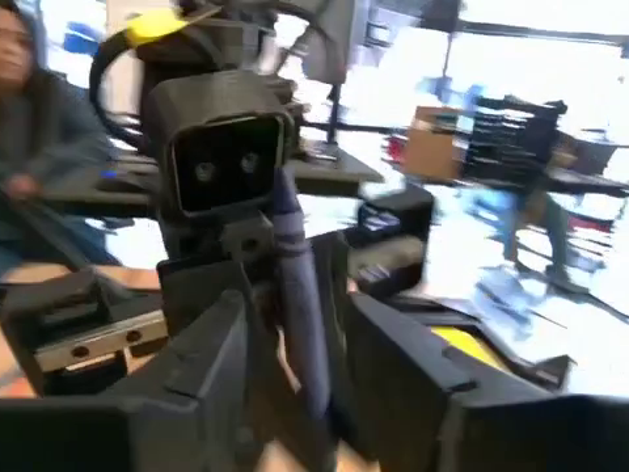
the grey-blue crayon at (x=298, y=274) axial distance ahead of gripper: 1.8 inches.
